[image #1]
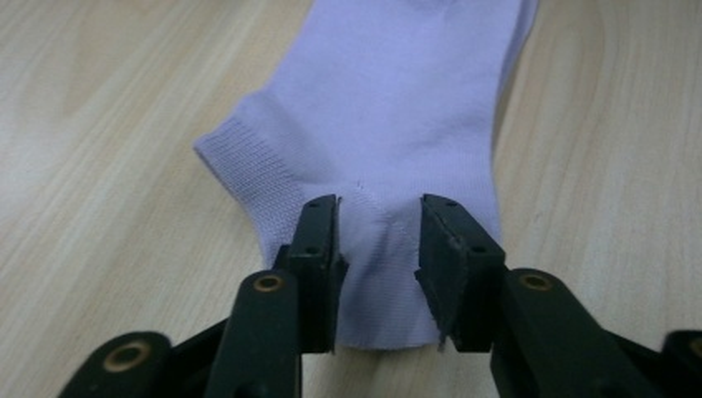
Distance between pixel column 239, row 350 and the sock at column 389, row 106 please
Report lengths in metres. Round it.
0.10
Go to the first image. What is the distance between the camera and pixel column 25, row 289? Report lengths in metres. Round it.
0.12
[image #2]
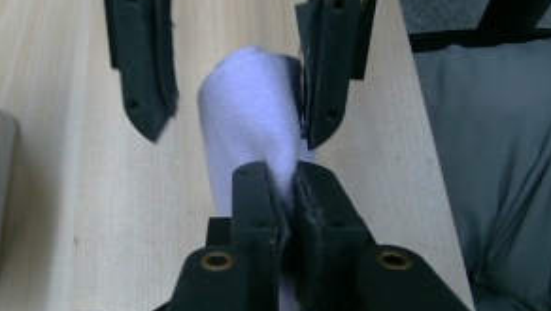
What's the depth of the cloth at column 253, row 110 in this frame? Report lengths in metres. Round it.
0.09
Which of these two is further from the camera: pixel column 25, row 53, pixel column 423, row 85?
pixel column 423, row 85
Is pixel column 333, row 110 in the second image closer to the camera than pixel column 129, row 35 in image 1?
yes
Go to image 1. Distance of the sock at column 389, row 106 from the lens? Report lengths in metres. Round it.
0.13
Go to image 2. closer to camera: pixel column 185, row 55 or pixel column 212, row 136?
pixel column 212, row 136
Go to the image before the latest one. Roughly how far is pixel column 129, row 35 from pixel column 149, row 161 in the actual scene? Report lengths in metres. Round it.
0.07
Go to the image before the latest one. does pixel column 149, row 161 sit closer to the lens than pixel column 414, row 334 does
no
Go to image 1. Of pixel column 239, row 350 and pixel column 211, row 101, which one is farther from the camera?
pixel column 211, row 101
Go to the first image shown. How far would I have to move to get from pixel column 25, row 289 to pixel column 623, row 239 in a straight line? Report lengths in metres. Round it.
0.20
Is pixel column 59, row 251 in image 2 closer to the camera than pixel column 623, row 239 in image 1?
no
